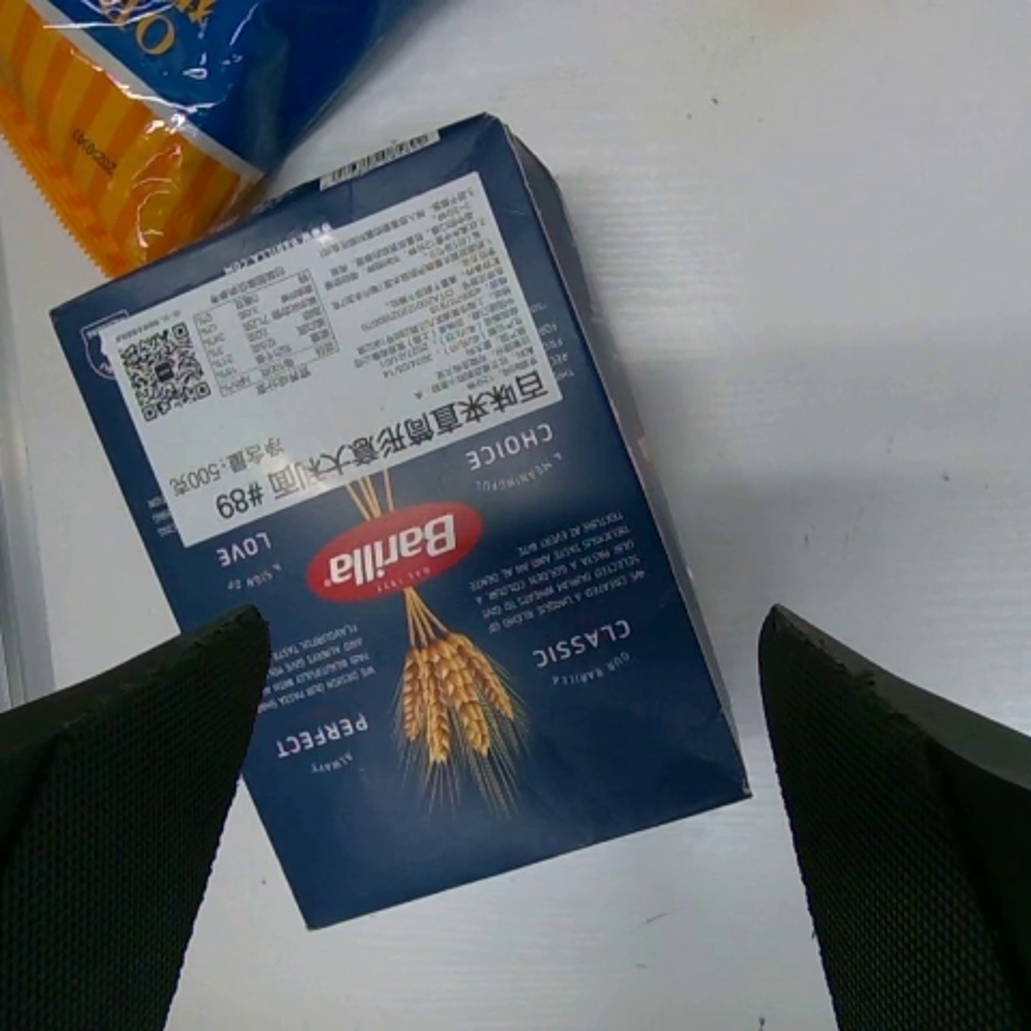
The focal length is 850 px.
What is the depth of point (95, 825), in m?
0.10
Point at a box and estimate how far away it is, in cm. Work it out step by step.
Pixel: (361, 417)
Endpoints: (286, 198), (513, 867)
Apparent span = √((513 - 286)² + (867 - 198)²) = 706 px
Physical span ≈ 19.4 cm
Depth = focal length × physical span / apparent span = 850 × 19.4 / 706 = 23.4 cm
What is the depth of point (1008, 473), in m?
0.28
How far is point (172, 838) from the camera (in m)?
0.11
